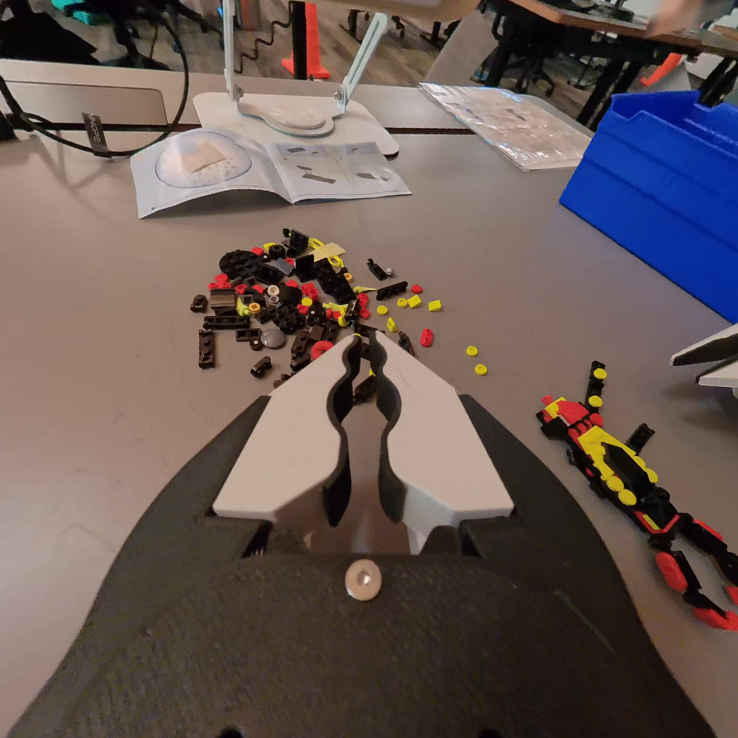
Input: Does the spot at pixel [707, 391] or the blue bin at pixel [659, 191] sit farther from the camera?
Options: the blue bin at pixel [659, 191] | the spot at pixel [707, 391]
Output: the blue bin at pixel [659, 191]
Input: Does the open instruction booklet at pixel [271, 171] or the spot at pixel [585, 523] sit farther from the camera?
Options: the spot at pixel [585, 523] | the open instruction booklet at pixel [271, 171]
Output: the open instruction booklet at pixel [271, 171]
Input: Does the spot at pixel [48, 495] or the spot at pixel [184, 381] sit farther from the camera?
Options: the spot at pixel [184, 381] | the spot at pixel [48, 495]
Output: the spot at pixel [184, 381]
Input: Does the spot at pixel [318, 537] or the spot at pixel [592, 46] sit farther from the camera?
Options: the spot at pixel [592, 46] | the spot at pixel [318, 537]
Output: the spot at pixel [592, 46]
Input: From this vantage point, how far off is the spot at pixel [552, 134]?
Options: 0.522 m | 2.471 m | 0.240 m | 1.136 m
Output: 0.522 m
